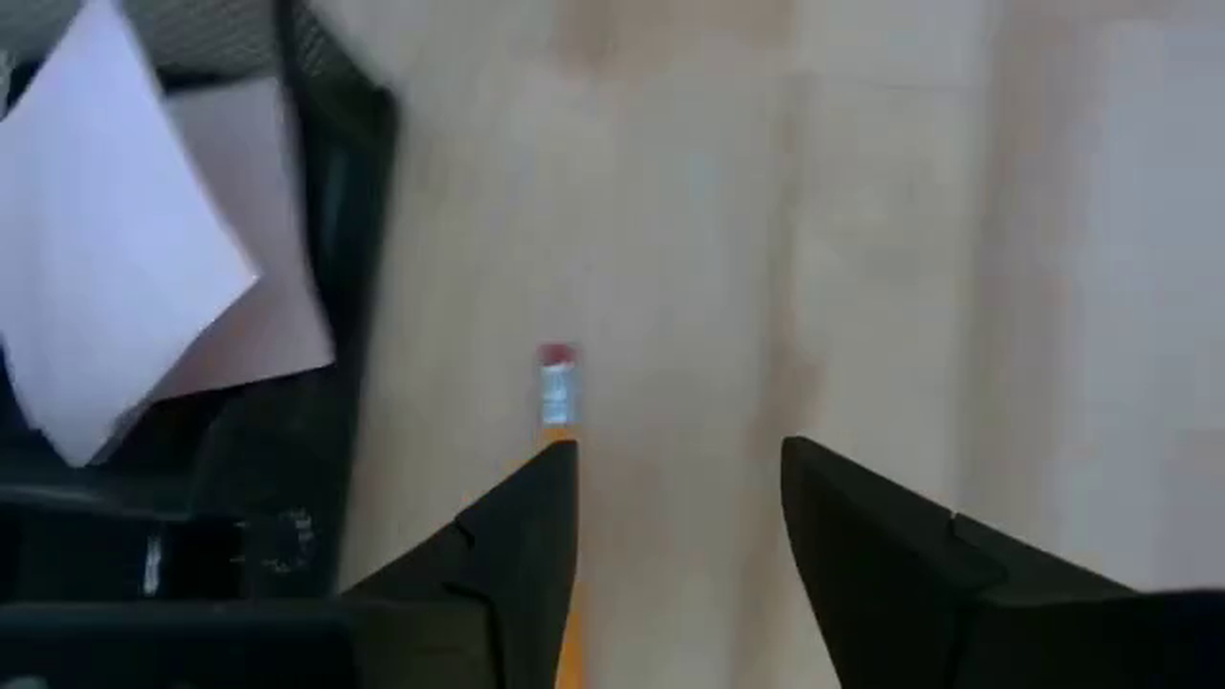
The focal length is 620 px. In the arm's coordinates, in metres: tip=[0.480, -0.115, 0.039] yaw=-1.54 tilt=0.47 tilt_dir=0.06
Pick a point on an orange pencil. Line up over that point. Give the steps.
Orange pencil: pixel (556, 414)
Where the gripper would land: (662, 451)
Gap right in the image ≈ -0.026 m
Gap up in the image ≈ 0.009 m
Image right, in the arm's axes = (cos(yaw), sin(yaw)) = (cos(-1.54), sin(-1.54)) = (0.031, -1.000)
Image up, in the arm's axes = (-sin(yaw), cos(yaw)) = (1.000, 0.031)
Move = gap right · image right + gap up · image up = -0.026 · (0.031, -1.000) + 0.009 · (1.000, 0.031) = (0.008, 0.026) m
Target = tip + move = (0.480, -0.115) + (0.008, 0.026) = (0.488, -0.089) m
Length of the move = √(0.008² + 0.026²) = 0.027 m
Lined up already (within 0.02 m)? 0.027 ≥ 0.02, so no
